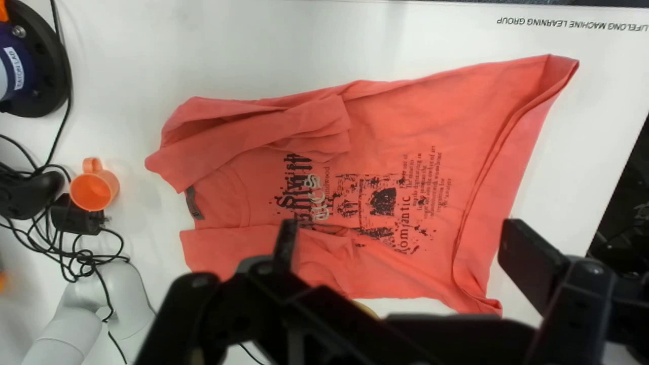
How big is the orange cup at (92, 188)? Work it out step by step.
Physical size ~ 6.4 cm
Endpoints: (82, 208), (104, 169)
Size in the image = sqrt((104 - 82)**2 + (208 - 169)**2) = 45 px
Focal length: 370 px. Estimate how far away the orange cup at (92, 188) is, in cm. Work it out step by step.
Distance = focal length * physical size / size in the image = 370 * 6.4 / 45 = 52.6 cm
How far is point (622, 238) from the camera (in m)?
1.11
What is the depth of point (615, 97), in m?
0.44
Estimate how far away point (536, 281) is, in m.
0.13
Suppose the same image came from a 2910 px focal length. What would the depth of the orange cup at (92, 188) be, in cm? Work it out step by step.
Distance = focal length * physical size / size in the image = 2910 * 6.4 / 45 = 413.9 cm
